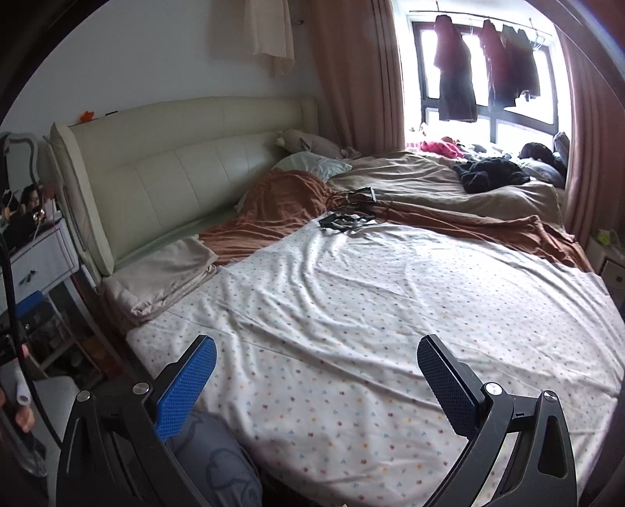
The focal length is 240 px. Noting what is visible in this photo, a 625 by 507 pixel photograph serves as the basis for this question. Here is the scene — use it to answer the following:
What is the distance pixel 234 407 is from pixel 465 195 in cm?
119.6

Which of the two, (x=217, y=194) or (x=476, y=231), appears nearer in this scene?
(x=476, y=231)

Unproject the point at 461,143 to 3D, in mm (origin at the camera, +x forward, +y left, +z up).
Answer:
(1553, -1233, 1057)

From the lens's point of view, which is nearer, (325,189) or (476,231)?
(476,231)

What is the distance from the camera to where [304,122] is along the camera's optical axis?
5.315ft

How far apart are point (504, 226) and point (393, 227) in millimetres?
471

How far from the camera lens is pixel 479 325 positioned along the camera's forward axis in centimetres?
38.8

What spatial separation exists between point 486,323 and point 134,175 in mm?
1296

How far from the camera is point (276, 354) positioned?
0.365 metres

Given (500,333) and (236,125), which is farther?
(236,125)

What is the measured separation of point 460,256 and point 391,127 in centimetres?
119.8

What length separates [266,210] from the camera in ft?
3.350

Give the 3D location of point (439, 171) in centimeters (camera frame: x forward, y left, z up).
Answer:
(124.2, -75.9, 59.8)

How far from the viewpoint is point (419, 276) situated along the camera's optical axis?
55.4 centimetres

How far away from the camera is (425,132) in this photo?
6.115ft

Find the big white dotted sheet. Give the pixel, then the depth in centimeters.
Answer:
(371,312), 46.1 centimeters

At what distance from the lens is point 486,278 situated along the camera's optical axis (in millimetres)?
514

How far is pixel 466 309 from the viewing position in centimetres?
43.3
